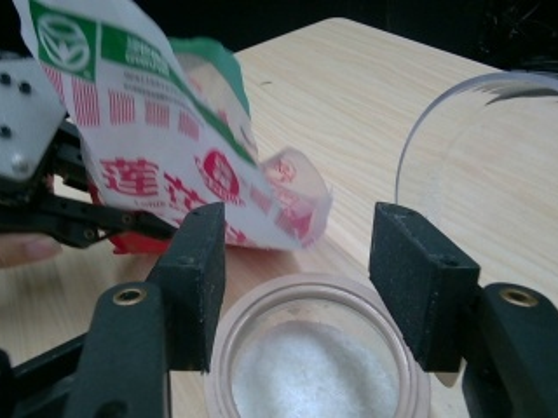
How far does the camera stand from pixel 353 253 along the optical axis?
0.922ft

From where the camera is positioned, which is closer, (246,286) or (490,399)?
(490,399)

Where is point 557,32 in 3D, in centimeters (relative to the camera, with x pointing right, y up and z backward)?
(111.7, 71.2, -155.5)

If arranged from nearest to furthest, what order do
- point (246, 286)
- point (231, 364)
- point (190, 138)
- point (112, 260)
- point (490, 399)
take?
point (490, 399) < point (231, 364) < point (190, 138) < point (246, 286) < point (112, 260)

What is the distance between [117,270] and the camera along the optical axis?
28.8cm

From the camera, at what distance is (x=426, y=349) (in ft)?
0.259

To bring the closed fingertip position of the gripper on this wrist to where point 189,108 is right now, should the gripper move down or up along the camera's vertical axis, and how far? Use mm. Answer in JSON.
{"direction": "up", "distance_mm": 51}

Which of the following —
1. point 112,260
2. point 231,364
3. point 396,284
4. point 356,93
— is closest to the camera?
point 396,284

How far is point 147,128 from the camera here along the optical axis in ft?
0.517

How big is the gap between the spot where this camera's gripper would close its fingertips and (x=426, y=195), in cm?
6.0

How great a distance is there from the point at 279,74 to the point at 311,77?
43 mm

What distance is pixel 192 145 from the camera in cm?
16.6

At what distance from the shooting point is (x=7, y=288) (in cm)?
28.3

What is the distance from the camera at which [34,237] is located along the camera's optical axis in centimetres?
18.8

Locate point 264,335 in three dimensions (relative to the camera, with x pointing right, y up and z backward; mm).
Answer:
(-6, -54, -162)

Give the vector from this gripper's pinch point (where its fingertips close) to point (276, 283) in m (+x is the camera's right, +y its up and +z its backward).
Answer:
(-0.006, -0.023, -0.047)

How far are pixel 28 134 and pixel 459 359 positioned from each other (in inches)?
6.59

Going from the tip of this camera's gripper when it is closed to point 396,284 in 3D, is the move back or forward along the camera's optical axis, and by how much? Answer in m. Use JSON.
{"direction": "back", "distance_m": 0.023}

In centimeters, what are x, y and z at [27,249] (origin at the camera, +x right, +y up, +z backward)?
(-12.8, -2.1, -18.7)

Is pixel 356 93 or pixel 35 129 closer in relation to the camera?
pixel 35 129

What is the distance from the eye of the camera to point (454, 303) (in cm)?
7.5

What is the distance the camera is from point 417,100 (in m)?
0.420

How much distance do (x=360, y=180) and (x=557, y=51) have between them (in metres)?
1.713

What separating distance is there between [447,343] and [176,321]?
55 mm

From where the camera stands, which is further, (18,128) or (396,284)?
(18,128)

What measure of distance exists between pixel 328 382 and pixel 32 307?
231mm

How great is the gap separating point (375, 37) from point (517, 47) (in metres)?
1.419
